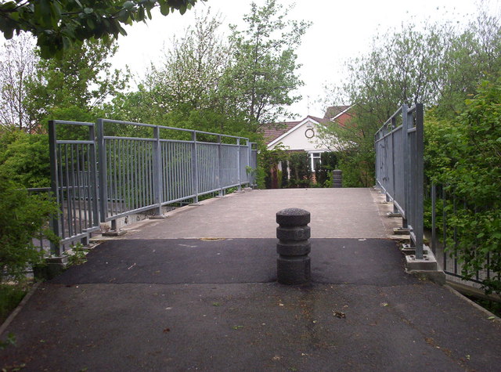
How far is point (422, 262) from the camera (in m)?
5.102
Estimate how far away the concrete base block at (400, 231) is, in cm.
657.0
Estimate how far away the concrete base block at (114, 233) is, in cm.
716.0
